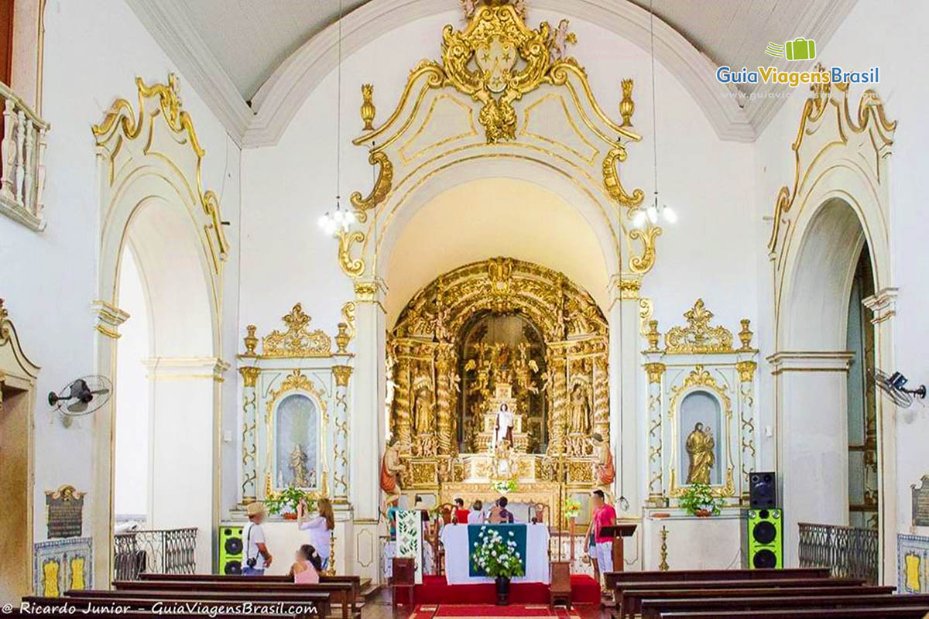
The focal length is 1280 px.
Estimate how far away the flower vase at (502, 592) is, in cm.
1615.6
